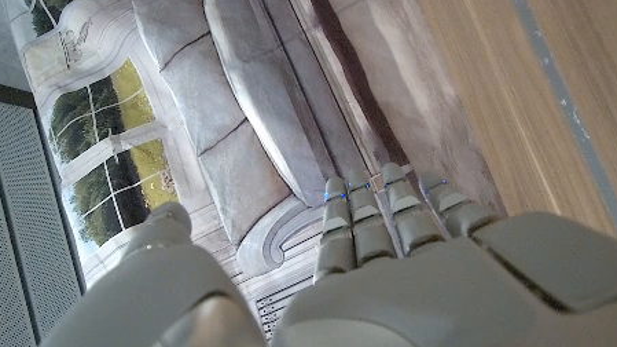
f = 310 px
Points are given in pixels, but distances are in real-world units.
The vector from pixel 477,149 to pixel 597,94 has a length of 30.1 cm.
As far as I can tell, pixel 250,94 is 59.2 cm from the camera.
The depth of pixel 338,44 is 58.4 cm.
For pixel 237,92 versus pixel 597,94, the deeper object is pixel 237,92.
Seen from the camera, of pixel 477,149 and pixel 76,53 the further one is pixel 76,53.
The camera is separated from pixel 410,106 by 54.3 cm.
